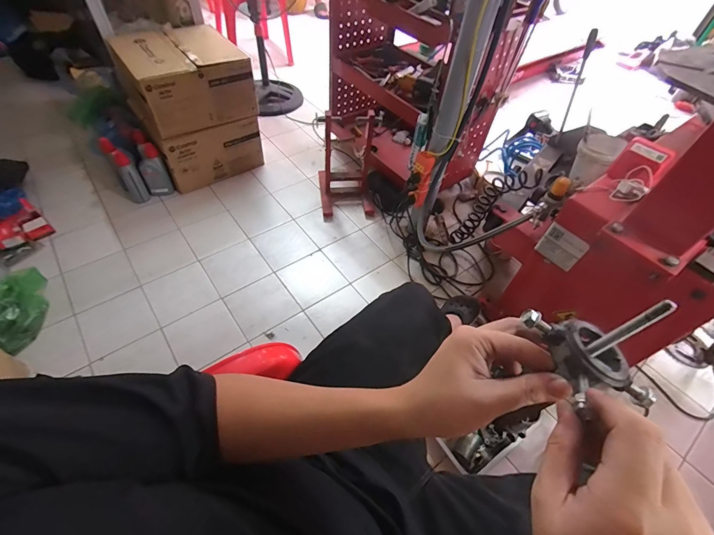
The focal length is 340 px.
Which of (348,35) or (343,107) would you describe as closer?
(348,35)

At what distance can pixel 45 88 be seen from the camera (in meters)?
1.926

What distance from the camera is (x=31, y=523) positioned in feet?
0.532

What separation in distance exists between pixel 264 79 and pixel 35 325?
1.789 m

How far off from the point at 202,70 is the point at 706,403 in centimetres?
203.4

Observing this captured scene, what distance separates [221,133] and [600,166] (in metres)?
1.394

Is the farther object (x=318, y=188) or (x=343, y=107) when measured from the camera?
(x=343, y=107)

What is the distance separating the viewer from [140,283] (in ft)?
4.022

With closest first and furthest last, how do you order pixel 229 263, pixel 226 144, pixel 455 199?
pixel 229 263
pixel 226 144
pixel 455 199

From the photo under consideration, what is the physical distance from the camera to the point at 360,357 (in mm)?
530

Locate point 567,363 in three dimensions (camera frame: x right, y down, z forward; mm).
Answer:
(141, 64, 229)

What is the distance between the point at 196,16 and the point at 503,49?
1.310 metres

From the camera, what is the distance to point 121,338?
1078mm

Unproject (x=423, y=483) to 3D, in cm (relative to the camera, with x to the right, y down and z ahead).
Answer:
(8.0, 25.9, 41.0)

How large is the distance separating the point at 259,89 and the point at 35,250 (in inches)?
55.99

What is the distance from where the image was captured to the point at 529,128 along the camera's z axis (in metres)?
2.047

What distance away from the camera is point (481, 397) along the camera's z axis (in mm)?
238

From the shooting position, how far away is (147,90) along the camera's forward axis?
1185 mm

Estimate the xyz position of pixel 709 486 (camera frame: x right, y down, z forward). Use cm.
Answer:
(98.3, 61.1, 95.7)

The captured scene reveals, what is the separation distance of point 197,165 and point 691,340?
2.028m

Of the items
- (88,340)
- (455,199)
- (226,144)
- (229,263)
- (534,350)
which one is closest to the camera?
(534,350)

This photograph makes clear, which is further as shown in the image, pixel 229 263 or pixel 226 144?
pixel 226 144

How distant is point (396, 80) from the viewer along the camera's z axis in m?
1.466
